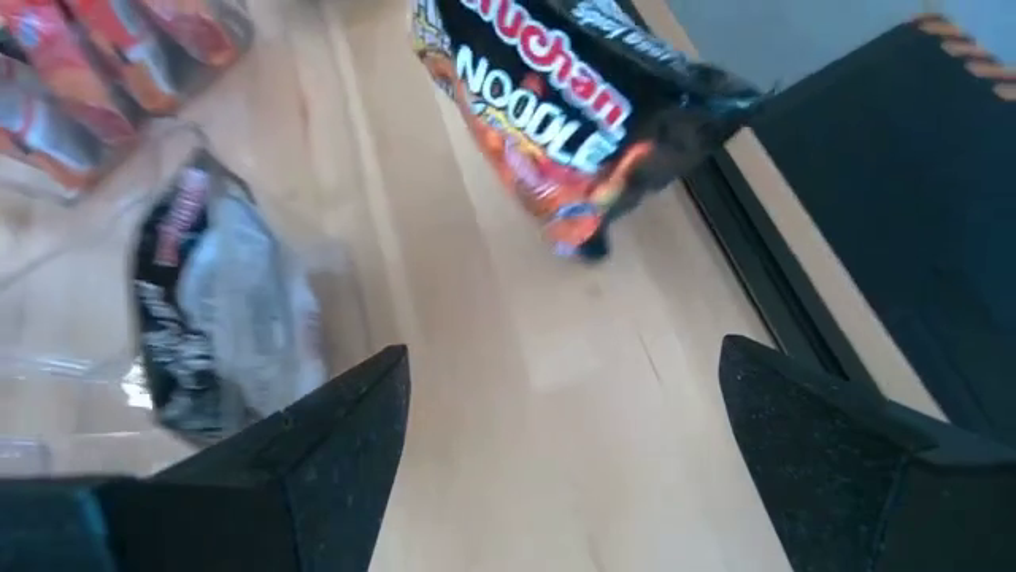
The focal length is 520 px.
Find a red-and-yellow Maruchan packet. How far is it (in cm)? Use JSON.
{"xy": [118, 29], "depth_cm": 36.3}
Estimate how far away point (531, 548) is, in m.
0.210
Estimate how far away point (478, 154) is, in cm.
28.6
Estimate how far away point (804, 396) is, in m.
0.078
